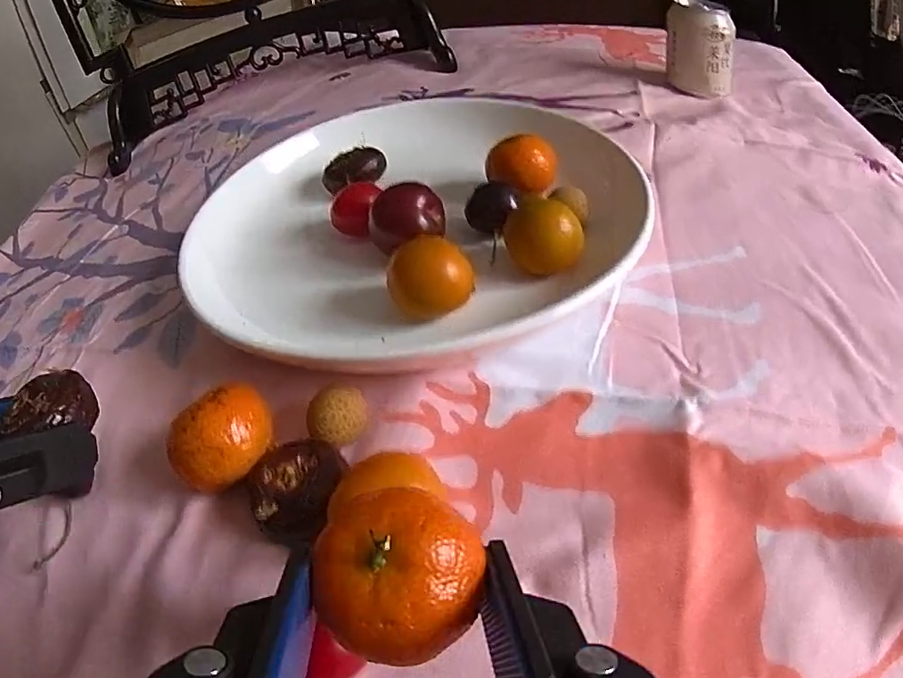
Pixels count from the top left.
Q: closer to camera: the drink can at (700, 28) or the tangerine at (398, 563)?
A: Looks like the tangerine.
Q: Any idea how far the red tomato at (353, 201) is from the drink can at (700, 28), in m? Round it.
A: Roughly 0.36 meters.
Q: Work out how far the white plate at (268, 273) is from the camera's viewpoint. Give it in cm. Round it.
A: Roughly 29 centimeters from the viewpoint.
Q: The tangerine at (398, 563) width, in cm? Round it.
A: The tangerine at (398, 563): about 3 centimeters.
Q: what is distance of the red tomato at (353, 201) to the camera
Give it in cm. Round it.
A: About 28 centimeters.
